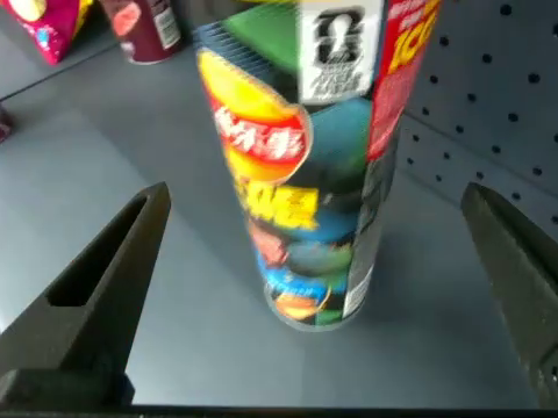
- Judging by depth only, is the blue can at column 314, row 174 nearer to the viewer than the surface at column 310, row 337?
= yes
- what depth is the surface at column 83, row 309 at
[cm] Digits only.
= 7.6
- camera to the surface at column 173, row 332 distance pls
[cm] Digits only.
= 23.9
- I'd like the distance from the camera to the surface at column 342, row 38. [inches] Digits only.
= 3.1
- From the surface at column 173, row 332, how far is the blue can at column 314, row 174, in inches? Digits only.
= 6.8
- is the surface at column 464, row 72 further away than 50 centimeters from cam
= no
